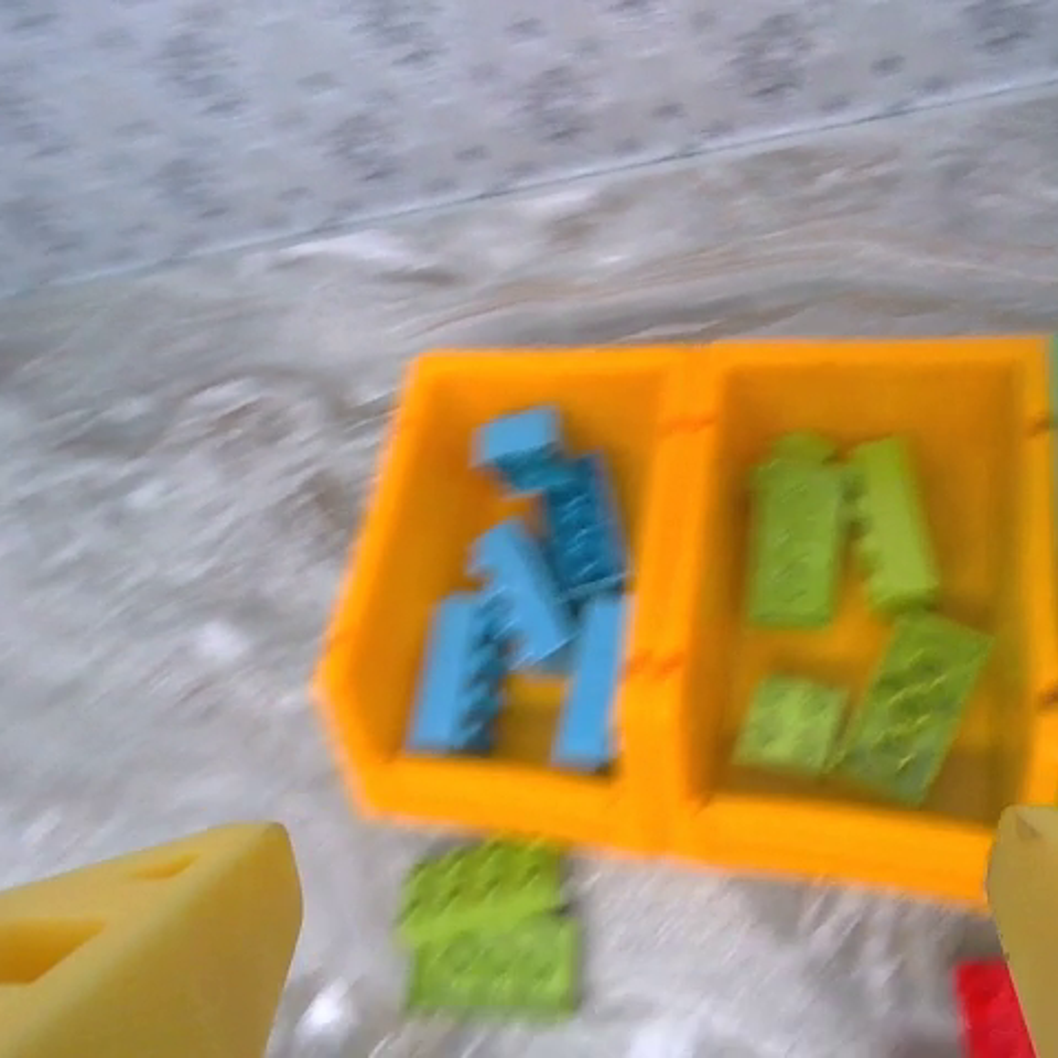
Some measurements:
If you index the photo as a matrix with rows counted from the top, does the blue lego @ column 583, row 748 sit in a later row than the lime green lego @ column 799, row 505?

yes

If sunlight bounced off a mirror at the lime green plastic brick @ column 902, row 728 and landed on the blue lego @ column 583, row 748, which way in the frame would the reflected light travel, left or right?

left

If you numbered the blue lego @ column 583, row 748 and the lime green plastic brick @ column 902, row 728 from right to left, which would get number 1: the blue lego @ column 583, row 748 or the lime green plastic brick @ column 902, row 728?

the lime green plastic brick

